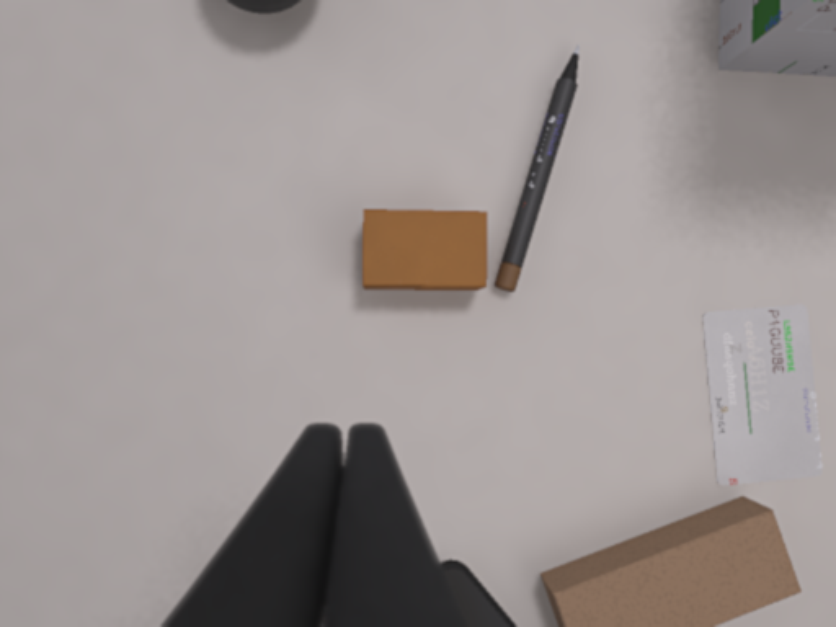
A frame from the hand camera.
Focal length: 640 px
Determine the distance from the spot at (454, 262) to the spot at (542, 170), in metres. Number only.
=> 0.067
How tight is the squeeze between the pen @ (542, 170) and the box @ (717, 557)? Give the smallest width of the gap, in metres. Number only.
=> 0.133
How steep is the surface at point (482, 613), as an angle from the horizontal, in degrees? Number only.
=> 0
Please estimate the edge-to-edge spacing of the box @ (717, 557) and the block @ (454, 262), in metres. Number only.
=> 0.139
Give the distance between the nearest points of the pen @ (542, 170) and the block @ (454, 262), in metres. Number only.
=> 0.007
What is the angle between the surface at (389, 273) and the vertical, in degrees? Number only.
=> 90
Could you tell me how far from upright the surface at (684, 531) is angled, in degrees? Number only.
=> 0
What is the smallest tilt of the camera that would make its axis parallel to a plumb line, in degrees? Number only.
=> 4
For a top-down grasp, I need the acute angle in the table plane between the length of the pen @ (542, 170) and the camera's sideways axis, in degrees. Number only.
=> 73
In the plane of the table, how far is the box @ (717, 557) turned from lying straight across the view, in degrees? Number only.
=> 19
